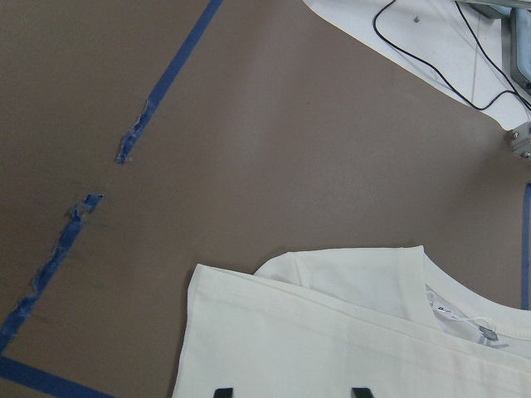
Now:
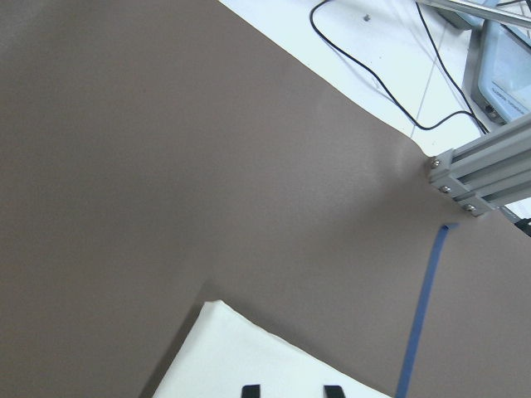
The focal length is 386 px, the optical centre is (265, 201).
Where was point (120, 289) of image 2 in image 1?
[330, 245]
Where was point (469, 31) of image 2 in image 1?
[499, 20]
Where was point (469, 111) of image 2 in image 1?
[512, 90]
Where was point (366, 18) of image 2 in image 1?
[416, 20]
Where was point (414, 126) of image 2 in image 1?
[472, 108]
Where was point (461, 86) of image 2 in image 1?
[502, 69]
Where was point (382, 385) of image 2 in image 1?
[509, 305]
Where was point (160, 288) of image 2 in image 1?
[353, 242]
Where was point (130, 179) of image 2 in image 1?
[315, 167]
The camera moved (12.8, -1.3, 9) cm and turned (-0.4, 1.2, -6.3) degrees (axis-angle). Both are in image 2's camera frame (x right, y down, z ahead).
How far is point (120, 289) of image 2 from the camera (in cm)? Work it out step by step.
In image 1: (330, 245)
Lens distortion: small
Without the rotation = (330, 245) rotated by (0.4, -1.2, 6.3) degrees = (317, 249)
Disparity in x = 317 - 120 = 197 px
Pixels from centre = 317 - 265 = 52 px
Depth = (focal length × move right - pixels from centre × move ahead) / disparity = (386 × 12.8 - 52 × 9) / 197 = (4940.8 - 468) / 197 = 4472.8 / 197 = 22.7 cm
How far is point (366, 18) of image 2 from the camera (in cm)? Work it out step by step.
In image 1: (416, 20)
Lens distortion: small
Without the rotation = (416, 20) rotated by (0.4, -1.2, 6.3) degrees = (426, 35)
Disparity in x = 426 - 366 = 60 px
Pixels from centre = 426 - 265 = 161 px
Depth = (focal length × move right - pixels from centre × move ahead) / disparity = (386 × 12.8 - 161 × 9) / 60 = (4940.8 - 1449) / 60 = 3491.8 / 60 = 58.2 cm
